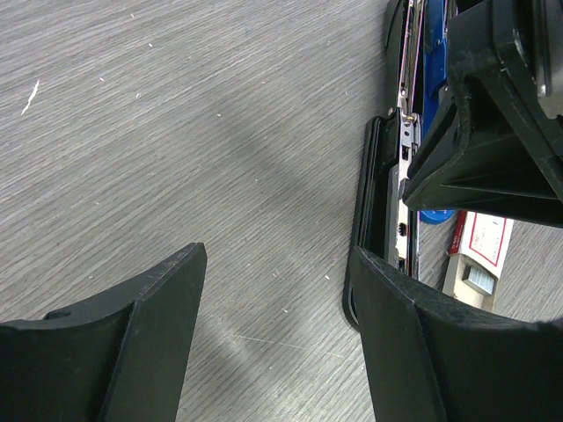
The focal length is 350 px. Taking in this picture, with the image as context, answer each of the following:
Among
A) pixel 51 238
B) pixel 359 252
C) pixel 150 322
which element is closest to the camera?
pixel 150 322

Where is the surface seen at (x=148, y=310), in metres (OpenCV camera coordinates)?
(-0.033, 0.025, 0.086)

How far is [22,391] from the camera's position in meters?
0.049

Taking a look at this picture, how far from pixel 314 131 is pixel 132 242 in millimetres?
144

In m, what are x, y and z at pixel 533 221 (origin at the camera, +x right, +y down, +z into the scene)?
(0.110, 0.004, 0.149)

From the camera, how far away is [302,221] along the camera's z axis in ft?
0.748

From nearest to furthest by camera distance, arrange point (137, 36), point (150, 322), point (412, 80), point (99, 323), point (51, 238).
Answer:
point (99, 323) → point (150, 322) → point (51, 238) → point (137, 36) → point (412, 80)

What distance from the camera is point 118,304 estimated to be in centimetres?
8.1

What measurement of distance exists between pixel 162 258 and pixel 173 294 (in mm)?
102

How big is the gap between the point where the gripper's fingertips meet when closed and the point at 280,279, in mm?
68

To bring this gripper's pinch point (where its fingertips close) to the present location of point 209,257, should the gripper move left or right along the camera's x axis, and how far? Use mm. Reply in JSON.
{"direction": "left", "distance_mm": 41}

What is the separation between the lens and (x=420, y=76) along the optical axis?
271 millimetres

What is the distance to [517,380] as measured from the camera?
0.163 feet

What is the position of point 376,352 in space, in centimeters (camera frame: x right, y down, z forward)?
(3.0, 4.4, 10.8)

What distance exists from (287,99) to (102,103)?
12.5 centimetres

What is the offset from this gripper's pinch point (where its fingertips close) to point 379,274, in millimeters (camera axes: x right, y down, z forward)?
(32, 2, -43)

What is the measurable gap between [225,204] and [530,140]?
162 millimetres

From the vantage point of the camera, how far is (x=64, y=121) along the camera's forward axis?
210 mm

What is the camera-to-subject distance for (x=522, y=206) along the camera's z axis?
0.500 ft

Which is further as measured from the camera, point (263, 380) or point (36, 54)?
point (36, 54)

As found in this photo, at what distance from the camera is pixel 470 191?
16.2cm

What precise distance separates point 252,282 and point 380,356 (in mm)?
115

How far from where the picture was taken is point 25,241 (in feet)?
0.609

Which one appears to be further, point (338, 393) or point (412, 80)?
point (412, 80)

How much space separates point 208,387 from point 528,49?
196 mm

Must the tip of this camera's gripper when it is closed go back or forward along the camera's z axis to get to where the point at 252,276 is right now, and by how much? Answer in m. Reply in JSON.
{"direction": "forward", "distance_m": 0.060}

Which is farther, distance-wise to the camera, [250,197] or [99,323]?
[250,197]
